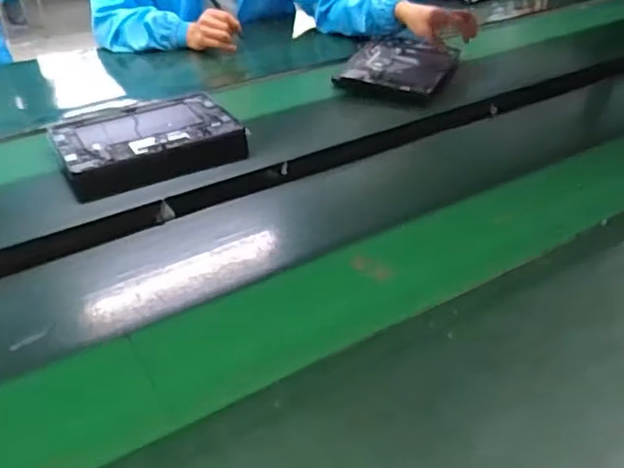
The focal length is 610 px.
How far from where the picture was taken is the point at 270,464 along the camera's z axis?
470 mm

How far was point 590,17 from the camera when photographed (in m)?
1.407

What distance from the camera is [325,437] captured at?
498 millimetres

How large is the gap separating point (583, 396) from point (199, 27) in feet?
3.310

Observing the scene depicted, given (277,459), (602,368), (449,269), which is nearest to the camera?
(277,459)

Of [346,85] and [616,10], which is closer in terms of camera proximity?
[346,85]

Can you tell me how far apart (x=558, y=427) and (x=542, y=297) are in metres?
0.140

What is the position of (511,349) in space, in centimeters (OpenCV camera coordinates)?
(19.1, 11.1, 57.9)

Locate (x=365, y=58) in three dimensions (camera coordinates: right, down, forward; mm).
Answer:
(101, -335, 1153)

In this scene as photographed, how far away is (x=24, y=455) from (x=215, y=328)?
192 mm

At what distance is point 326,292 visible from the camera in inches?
25.05

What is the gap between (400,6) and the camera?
1160 mm

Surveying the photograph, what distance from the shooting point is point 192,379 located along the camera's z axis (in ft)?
1.776

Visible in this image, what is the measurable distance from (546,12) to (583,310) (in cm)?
109.5

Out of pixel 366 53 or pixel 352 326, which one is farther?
pixel 366 53

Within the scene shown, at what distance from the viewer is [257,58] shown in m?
1.465

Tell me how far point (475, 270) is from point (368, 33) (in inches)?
29.87

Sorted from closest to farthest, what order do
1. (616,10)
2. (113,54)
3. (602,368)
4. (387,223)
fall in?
(602,368), (387,223), (113,54), (616,10)

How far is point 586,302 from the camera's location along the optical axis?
60.4 centimetres

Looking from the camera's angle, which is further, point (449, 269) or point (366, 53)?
point (366, 53)

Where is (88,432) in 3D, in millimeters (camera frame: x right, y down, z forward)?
(-184, 164, 499)

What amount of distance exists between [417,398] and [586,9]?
1.248m

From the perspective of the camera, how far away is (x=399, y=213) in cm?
76.2
